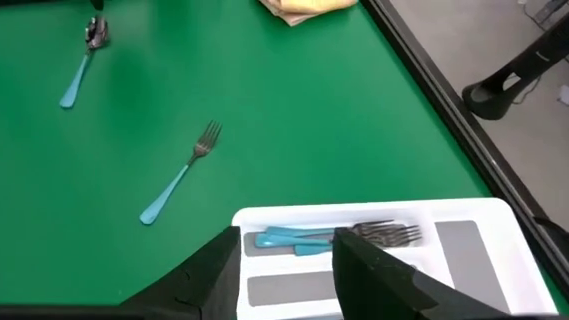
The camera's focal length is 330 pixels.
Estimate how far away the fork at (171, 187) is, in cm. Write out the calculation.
True size ≈ 17.9 cm
Endpoints: (145, 223), (219, 124)
Apparent size = √((219 - 145)² + (223 - 124)²) = 124 px
Depth = focal length × true size / apparent size = 330 × 17.9 / 124 = 47.6 cm
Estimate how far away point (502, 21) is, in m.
2.13
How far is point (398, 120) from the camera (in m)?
0.54
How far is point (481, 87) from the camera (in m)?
1.73
